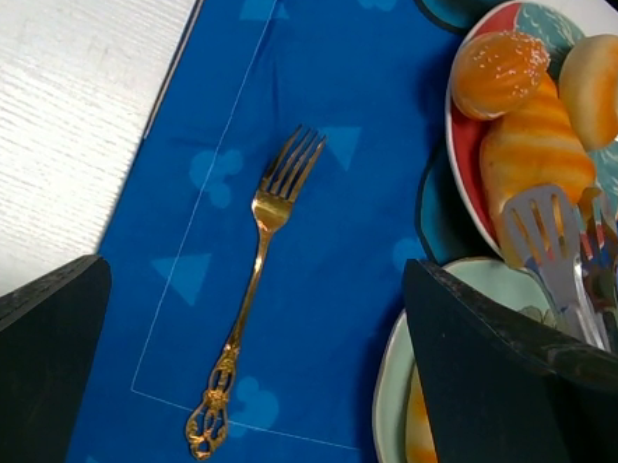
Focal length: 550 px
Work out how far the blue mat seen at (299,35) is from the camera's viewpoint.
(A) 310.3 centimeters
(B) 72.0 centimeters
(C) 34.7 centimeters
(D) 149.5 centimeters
(C)
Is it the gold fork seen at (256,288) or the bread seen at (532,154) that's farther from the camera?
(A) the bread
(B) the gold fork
(A)
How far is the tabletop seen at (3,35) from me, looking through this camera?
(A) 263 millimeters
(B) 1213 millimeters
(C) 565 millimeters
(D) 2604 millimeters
(A)
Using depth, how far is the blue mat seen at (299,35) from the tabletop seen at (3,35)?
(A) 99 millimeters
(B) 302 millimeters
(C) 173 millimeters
(C)
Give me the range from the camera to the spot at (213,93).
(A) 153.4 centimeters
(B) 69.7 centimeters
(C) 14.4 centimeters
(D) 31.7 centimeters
(D)
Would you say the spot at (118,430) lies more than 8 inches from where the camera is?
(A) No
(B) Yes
(B)
